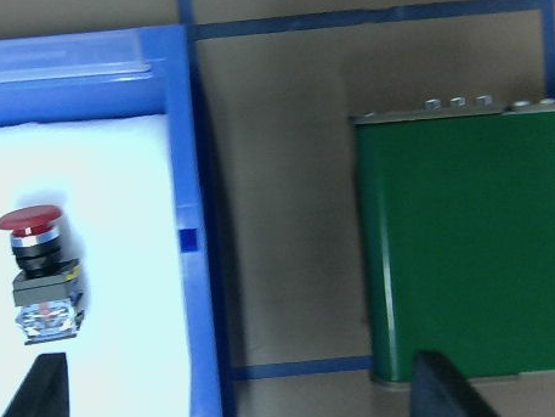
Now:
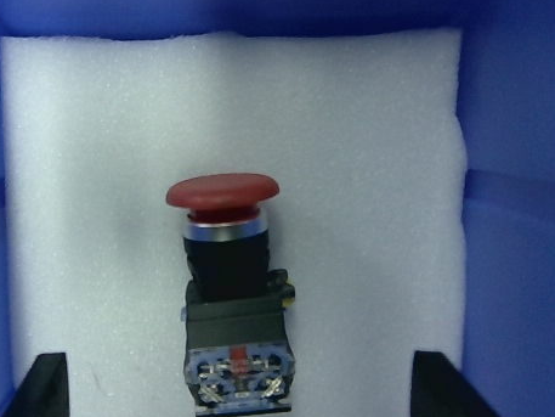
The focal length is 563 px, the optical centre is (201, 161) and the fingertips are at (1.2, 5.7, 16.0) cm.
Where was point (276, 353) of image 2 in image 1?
[64, 305]
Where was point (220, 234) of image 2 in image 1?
[28, 242]
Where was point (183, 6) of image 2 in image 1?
[3, 111]
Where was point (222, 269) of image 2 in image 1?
[33, 260]
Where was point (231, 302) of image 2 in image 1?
[37, 279]
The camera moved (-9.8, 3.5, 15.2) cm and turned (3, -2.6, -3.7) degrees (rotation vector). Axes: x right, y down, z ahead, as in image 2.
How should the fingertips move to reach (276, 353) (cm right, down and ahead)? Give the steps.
In image 1: (64, 305)
Lens distortion: small
With the camera's turn undone = (64, 305) rotated by (-3, 2.6, 3.7) degrees = (79, 327)
Parallax in x = 79 − 276 = -197 px
Pixels from centre = 79 − 201 = -122 px
Depth = (focal length × move right − pixels from centre × move ahead) / parallax = (563 × (-9.8) − (-122) × 15.2) / (-197) = (-5517.4 − (-1854.4)) / (-197) = -3663 / (-197) = 18.6 cm
Right of the camera = (x − centre x) × depth / focal length = (276 − 201) × 18.6 / 563 = 2.5 cm
Down from the camera = (y − centre y) × depth / focal length = (353 − 161) × 18.6 / 563 = 6.3 cm
From the fingertips = (right, down, depth) − fingertips = (2.5, 6.3, 18.6) − (1.2, 5.7, 16.0) = (1.3, 0.6, 2.6) cm
Between the fingers? no
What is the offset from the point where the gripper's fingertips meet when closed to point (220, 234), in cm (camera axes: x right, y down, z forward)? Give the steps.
In image 1: (28, 242)
Lens distortion: small
With the camera's turn undone = (28, 242) rotated by (-3, 2.6, 3.7) degrees = (48, 261)
Parallax in x = 48 − 220 = -172 px
Pixels from centre = 48 − 201 = -153 px
Depth = (focal length × move right − pixels from centre × move ahead) / parallax = (563 × (-9.8) − (-153) × 15.2) / (-172) = (-5517.4 − (-2325.6)) / (-172) = -3191.8 / (-172) = 18.6 cm
Right of the camera = (x − centre x) × depth / focal length = (220 − 201) × 18.6 / 563 = 0.6 cm
Down from the camera = (y − centre y) × depth / focal length = (234 − 161) × 18.6 / 563 = 2.4 cm
From the fingertips = (right, down, depth) − fingertips = (0.6, 2.4, 18.6) − (1.2, 5.7, 16.0) = (-0.6, -3.3, 2.6) cm
Between the fingers? no
